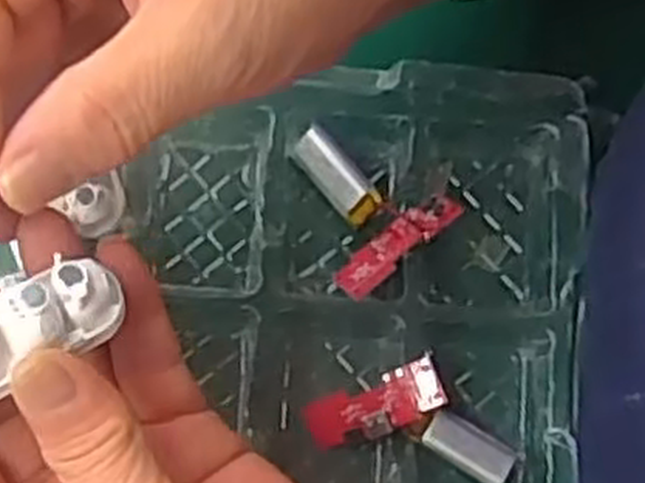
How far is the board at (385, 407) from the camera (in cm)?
31.6
